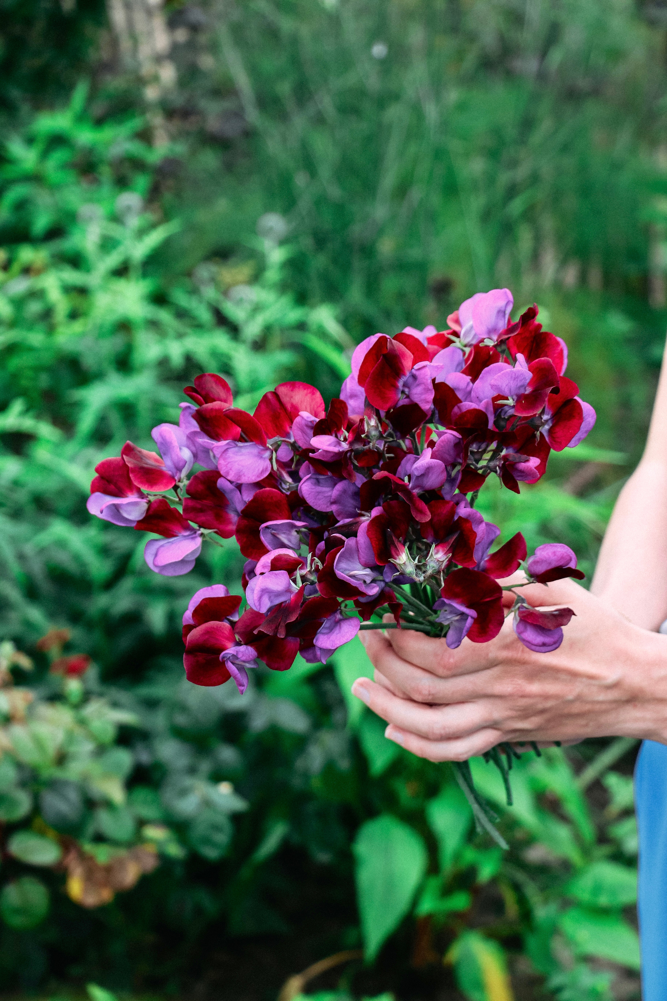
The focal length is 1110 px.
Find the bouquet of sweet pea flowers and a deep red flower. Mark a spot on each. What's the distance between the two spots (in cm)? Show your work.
Bouquet of sweet pea flowers: pixel (360, 498), depth: about 49.1 cm
Deep red flower: pixel (384, 372), depth: about 48.9 cm
Offset in the image plane: about 5.6 cm
Depth offset = 49.1 - 48.9 = 0.2 cm
Total distance = sqrt(offset in the image plane^2 + depth offset^2) = sqrt(5.6^2 + 0.2^2) = 5.6 cm
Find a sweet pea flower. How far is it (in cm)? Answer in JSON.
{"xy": [116, 494], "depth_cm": 52.8}
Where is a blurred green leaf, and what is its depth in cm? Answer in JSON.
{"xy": [601, 936], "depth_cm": 105.3}
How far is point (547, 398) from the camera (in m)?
0.51
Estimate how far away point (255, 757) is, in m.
1.13
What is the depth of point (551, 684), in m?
0.58
